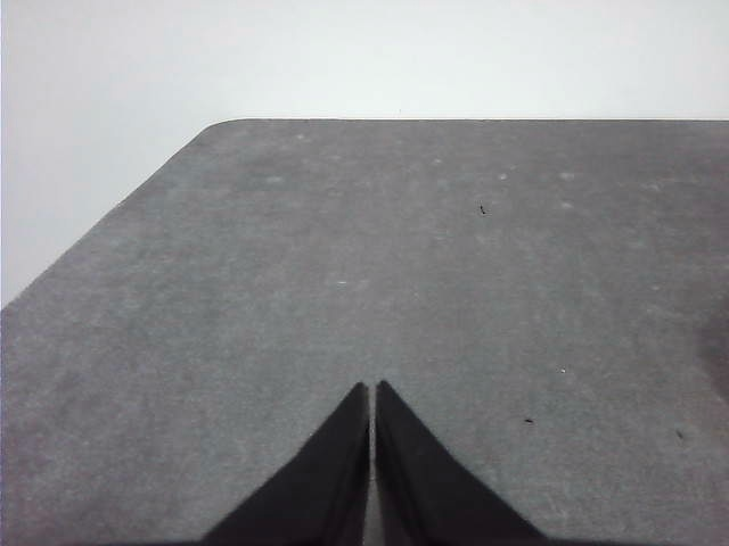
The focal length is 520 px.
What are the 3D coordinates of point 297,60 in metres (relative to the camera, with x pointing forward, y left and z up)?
(0.666, 0.096, 0.274)

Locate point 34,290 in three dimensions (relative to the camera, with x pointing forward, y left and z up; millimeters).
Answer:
(370, 241, -12)

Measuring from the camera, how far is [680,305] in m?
0.34

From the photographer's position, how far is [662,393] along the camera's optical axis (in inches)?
11.01

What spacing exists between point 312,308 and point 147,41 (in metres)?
0.51

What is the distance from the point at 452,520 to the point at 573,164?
549mm

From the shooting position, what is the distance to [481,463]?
243mm

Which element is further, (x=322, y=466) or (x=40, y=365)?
(x=40, y=365)

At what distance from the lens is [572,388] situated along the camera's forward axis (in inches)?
11.14

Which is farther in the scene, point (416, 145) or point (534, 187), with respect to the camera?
point (416, 145)

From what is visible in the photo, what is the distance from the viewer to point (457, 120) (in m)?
0.70

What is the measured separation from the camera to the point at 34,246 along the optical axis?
0.81 metres

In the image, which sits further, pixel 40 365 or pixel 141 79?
pixel 141 79

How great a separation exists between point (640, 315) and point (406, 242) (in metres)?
0.18

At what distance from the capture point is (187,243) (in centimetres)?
42.3

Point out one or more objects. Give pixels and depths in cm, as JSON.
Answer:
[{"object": "grey table", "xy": [341, 249], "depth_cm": 41.3}]

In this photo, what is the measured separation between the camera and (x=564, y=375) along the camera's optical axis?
29.1 cm

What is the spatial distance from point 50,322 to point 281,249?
164mm
